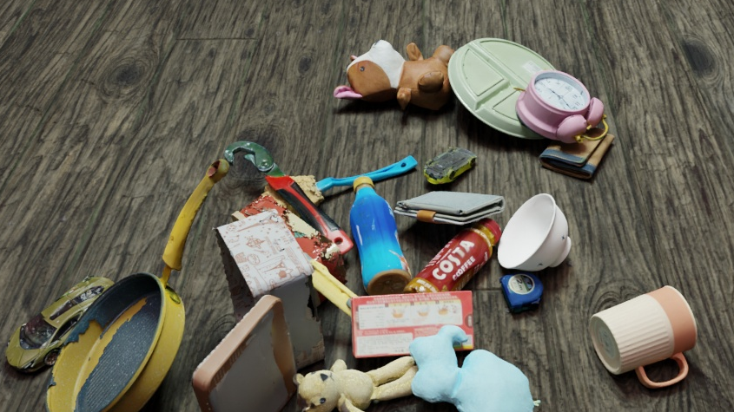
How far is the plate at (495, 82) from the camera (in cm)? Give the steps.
Opposite edges: (447, 69), (555, 69)
Actual span ≈ 18.4 cm
Span in the image = 555 - 447 = 108 px
Focal length ≈ 800 px
Depth = focal length * actual span / span in the image = 800 * 18.4 / 108 = 136.3 cm
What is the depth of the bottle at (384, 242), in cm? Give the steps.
Opposite edges: (362, 175), (390, 294)
Actual span ≈ 17.4 cm
Span in the image = sqrt((390 - 362)^2 + (294 - 175)^2) = 122 px
Depth = focal length * actual span / span in the image = 800 * 17.4 / 122 = 114.1 cm
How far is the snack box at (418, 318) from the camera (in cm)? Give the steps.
Opposite edges: (352, 327), (474, 320)
Actual span ≈ 15.3 cm
Span in the image = sqrt((474 - 352)^2 + (327 - 320)^2) = 122 px
Depth = focal length * actual span / span in the image = 800 * 15.3 / 122 = 100.3 cm
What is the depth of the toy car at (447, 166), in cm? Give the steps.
Opposite edges: (426, 180), (473, 152)
Actual span ≈ 8.7 cm
Span in the image = sqrt((473 - 426)^2 + (180 - 152)^2) = 55 px
Depth = focal length * actual span / span in the image = 800 * 8.7 / 55 = 126.5 cm
